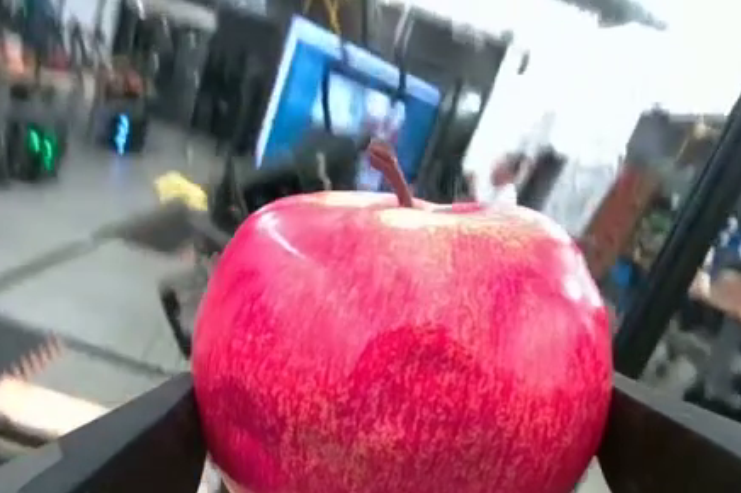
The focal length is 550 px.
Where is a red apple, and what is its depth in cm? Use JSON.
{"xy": [405, 385], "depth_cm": 7.8}
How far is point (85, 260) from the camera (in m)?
3.34
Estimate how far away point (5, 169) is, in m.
4.08
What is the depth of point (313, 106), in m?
1.31
